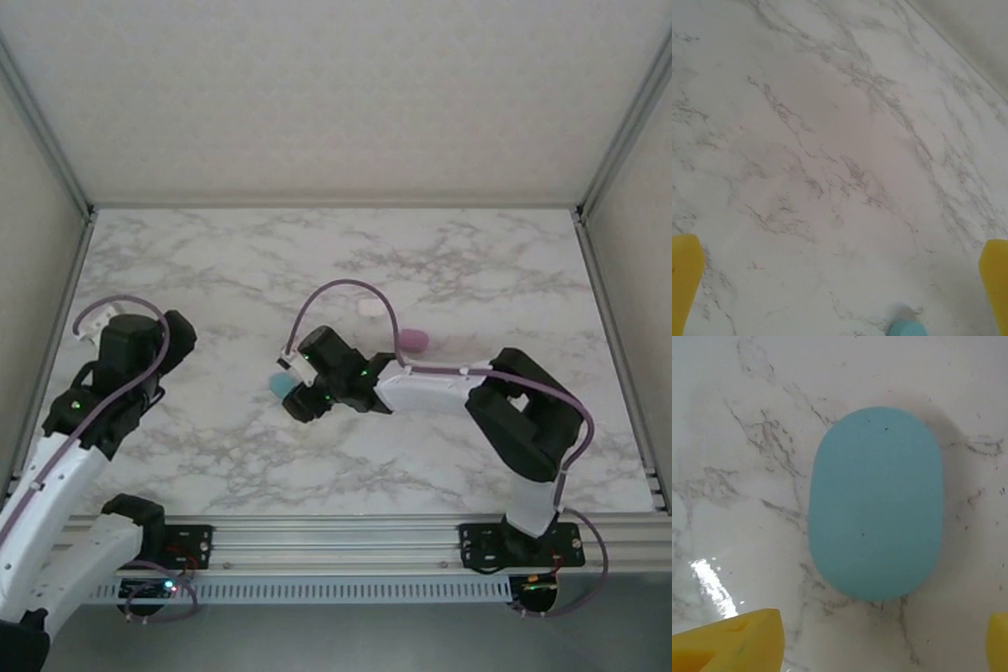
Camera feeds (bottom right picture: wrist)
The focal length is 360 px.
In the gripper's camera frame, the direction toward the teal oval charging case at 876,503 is up.
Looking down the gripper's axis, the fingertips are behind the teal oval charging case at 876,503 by 29 millimetres.
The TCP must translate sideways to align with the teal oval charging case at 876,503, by 3 millimetres left.
